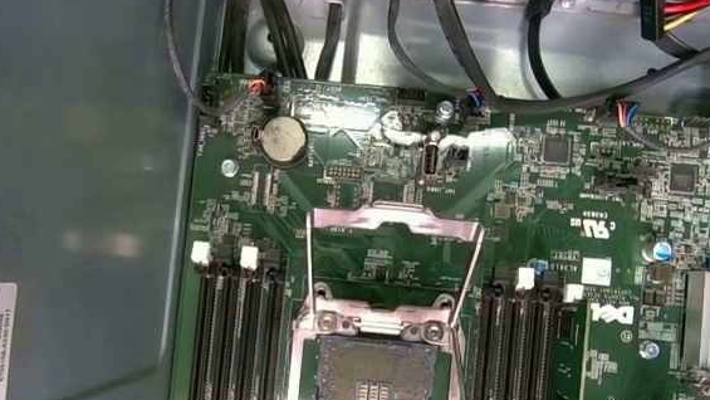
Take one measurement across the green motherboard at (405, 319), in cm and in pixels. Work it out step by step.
Actual size: about 22.5 cm
Endpoints: (179, 301), (680, 342)
Size in pixels = sqrt((680 - 179)^2 + (342 - 301)^2) = 503 px
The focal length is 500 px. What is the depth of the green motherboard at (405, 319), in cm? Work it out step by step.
Depth = focal length * actual size / size in pixels = 500 * 22.5 / 503 = 22.4 cm
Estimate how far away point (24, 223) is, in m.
0.122
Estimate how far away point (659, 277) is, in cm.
21.9
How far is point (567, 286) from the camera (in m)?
0.203
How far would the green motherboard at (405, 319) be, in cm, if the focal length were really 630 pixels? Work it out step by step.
Depth = focal length * actual size / size in pixels = 630 * 22.5 / 503 = 28.2 cm
